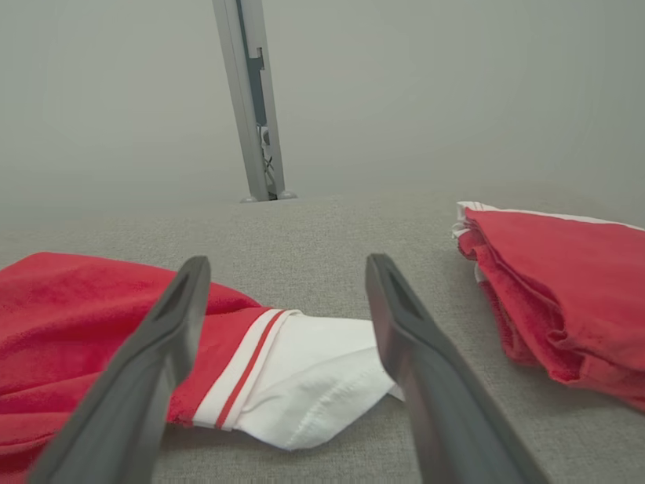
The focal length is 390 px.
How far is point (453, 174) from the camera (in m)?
0.733
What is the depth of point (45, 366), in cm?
19.5
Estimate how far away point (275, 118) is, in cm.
69.6
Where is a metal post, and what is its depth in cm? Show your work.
Pixel: (238, 61)
Opposite edges: (224, 62), (266, 55)
Size in pixels = √((266 - 224)² + (62 - 55)²) = 43 px
Real size ≈ 7.0 cm
Depth = focal length · real size / size in pixels = 390 · 7.0 / 43 = 63.5 cm
